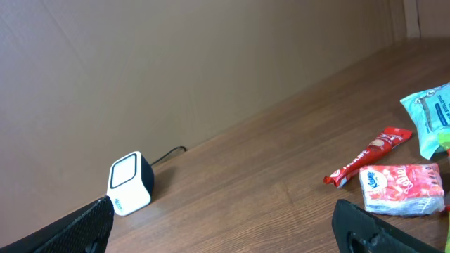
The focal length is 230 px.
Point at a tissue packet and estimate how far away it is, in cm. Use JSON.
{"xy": [402, 187], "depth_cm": 23.9}
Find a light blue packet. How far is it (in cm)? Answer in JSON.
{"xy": [425, 104], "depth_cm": 32.6}
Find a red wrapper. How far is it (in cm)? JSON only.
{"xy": [394, 135], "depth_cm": 33.3}
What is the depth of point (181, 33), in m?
0.542
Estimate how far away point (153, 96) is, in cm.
58.8
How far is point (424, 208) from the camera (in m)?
0.225
